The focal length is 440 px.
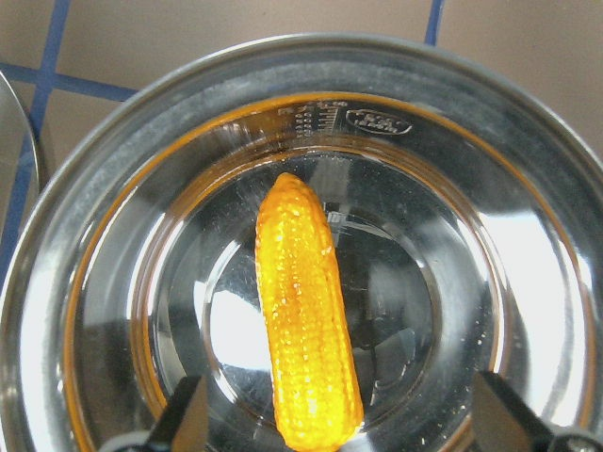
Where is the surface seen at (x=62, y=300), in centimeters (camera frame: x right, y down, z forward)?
(-9.3, 3.0, 16.6)

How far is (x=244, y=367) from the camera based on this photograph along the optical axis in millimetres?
250

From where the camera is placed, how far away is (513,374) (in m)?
0.21

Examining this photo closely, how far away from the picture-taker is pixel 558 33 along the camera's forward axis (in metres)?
0.28

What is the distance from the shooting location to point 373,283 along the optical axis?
0.25 metres

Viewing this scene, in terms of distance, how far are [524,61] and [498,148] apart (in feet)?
0.49

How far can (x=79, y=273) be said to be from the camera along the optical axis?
170 mm

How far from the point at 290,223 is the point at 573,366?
13.4 centimetres

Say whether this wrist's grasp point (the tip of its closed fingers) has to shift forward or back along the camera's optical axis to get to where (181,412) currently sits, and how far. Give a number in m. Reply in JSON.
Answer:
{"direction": "back", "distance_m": 0.039}

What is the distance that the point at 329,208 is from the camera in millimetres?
250

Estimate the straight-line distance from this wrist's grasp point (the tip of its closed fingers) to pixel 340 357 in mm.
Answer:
46

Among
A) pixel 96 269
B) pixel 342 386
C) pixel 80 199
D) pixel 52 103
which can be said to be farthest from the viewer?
pixel 52 103

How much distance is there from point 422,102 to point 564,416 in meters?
0.14

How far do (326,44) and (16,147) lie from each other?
233mm

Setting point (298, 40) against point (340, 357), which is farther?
point (340, 357)

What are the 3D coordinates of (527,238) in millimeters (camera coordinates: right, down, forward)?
(98, 7, 195)

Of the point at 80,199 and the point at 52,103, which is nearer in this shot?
the point at 80,199

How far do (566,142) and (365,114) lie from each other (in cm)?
7.7

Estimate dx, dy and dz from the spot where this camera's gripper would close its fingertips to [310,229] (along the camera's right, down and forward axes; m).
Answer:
(-0.009, -0.057, 0.047)

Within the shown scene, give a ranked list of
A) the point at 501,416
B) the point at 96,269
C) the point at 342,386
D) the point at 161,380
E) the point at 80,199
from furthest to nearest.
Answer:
the point at 161,380
the point at 342,386
the point at 96,269
the point at 80,199
the point at 501,416

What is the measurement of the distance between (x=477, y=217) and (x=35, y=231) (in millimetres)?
192

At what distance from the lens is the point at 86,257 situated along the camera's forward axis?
170 mm

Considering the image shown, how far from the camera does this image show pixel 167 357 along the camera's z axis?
23.8cm

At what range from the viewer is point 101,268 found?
18.1 cm

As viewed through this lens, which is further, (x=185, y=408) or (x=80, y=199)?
(x=80, y=199)

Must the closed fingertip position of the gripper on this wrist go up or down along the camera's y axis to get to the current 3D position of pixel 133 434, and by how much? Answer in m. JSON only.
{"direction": "down", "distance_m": 0.038}

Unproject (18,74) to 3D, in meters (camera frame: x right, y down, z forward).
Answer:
(-0.190, -0.097, 0.284)
